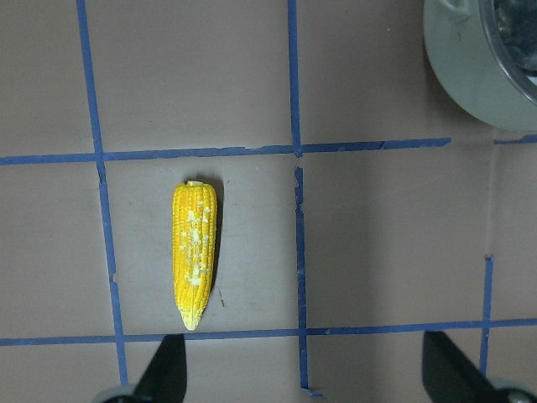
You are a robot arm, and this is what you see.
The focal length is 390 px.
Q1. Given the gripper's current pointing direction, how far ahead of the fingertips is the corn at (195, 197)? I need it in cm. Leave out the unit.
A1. 28.2

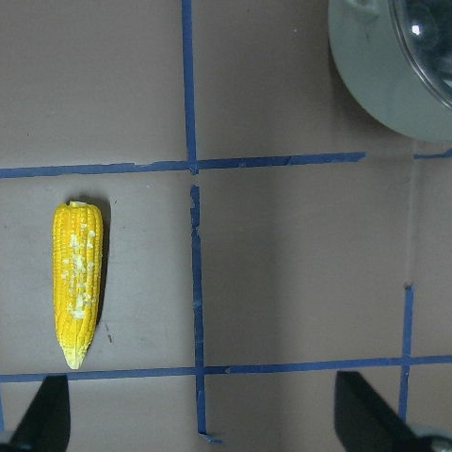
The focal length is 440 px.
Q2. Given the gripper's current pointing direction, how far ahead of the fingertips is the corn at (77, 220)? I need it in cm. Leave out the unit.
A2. 28.1

